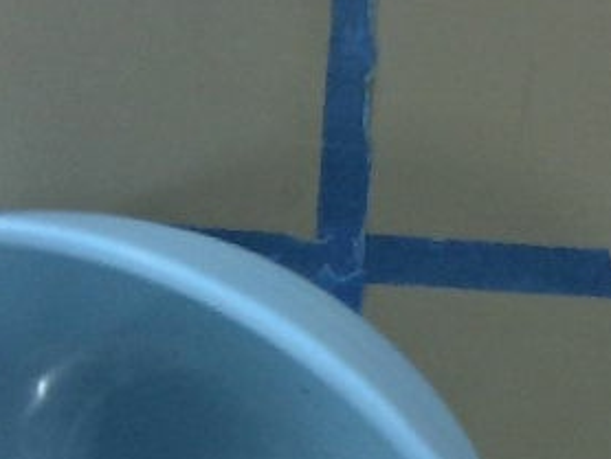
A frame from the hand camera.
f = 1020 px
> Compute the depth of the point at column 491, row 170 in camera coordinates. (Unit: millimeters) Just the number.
200
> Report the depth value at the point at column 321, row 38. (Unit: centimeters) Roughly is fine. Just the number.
20
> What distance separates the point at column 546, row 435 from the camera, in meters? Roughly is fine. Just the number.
0.20
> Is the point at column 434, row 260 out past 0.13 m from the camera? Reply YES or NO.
YES.
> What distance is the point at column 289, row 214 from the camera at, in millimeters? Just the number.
204
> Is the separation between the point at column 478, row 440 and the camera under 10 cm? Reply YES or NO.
NO.
